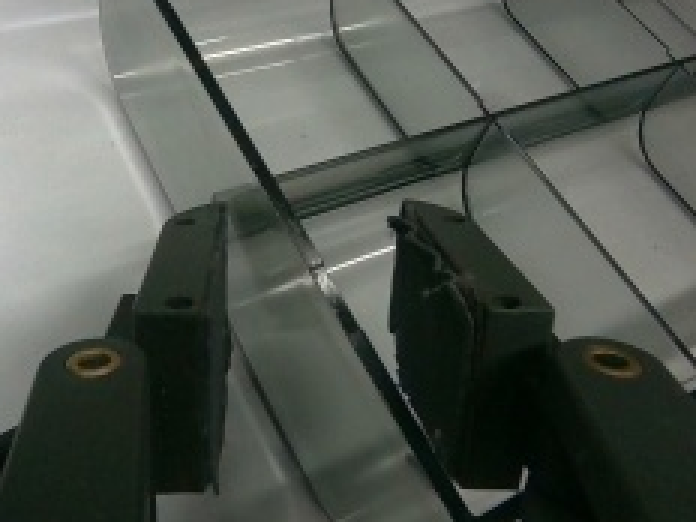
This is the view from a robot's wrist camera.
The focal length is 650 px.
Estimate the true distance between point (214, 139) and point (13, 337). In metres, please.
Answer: Straight line: 0.05 m.
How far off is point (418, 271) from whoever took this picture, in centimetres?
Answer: About 9 cm.
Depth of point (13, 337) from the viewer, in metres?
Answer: 0.11 m from the camera.
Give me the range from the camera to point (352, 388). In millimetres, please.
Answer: Estimated at 80 mm.
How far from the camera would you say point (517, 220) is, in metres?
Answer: 0.14 m from the camera.
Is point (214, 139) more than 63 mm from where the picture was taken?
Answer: Yep
